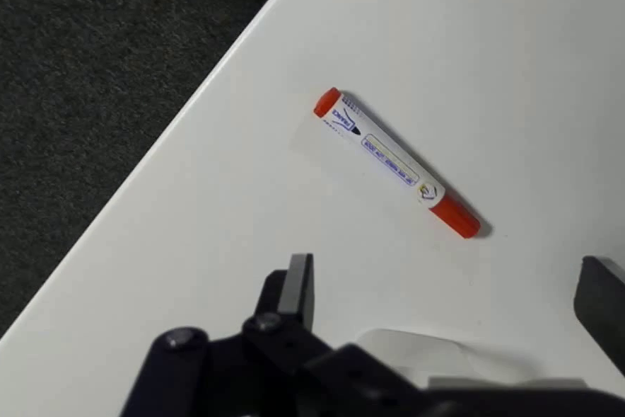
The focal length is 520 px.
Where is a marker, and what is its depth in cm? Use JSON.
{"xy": [337, 110], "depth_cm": 31.2}
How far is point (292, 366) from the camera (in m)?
0.10
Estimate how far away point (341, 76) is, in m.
0.31
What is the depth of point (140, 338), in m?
0.37
